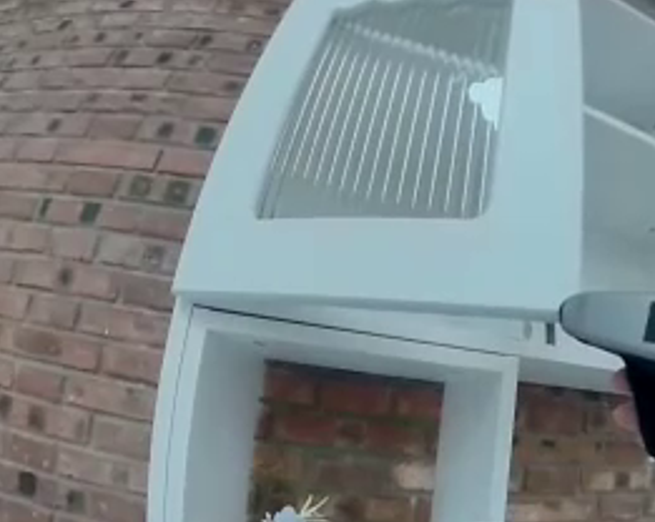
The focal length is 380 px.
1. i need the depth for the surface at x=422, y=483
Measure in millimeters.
Around 516 millimeters.
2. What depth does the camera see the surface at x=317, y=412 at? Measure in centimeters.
Around 56.9 centimeters.
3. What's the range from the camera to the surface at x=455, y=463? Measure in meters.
Around 0.389 meters.
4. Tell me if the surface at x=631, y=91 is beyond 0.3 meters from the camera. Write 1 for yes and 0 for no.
1
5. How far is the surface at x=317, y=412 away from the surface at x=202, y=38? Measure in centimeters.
Around 80.9 centimeters.
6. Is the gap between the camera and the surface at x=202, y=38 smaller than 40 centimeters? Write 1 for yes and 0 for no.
0
